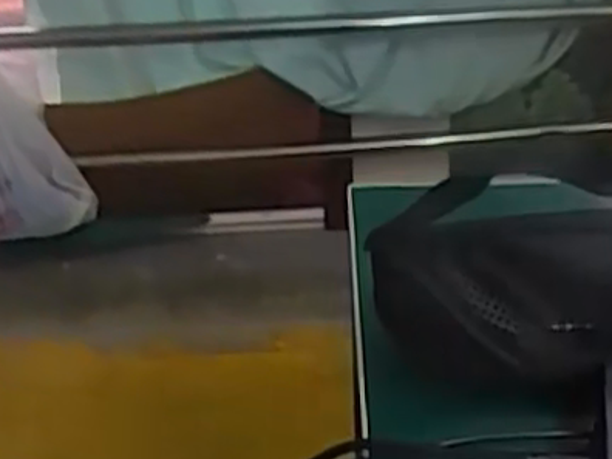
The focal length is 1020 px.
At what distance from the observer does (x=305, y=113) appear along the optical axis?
63.37 inches

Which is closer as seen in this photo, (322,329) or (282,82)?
(282,82)

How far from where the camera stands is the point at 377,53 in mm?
1522

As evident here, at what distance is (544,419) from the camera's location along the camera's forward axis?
0.49m

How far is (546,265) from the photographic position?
460 mm

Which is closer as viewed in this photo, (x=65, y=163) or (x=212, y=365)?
(x=65, y=163)

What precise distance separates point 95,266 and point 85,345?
150 millimetres

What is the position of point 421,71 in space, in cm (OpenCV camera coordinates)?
(17.5, -24.0, 153.2)

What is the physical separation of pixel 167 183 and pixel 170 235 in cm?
11.3

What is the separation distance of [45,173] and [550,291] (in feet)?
3.93

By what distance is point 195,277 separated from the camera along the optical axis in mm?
1753

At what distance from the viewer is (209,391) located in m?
1.82

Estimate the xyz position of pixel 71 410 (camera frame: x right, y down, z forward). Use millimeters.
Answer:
(-413, 319, 1821)

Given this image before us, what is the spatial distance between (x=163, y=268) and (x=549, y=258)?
1.35m

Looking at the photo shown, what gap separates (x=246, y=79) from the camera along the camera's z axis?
1571 millimetres

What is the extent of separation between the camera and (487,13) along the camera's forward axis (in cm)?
147.2

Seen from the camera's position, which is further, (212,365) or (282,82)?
(212,365)

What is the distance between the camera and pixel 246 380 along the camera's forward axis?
5.924ft

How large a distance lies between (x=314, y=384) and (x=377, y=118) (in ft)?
1.62

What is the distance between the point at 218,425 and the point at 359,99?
64.4 centimetres

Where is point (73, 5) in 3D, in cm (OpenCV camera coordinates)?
(-36.2, -34.9, 157.4)
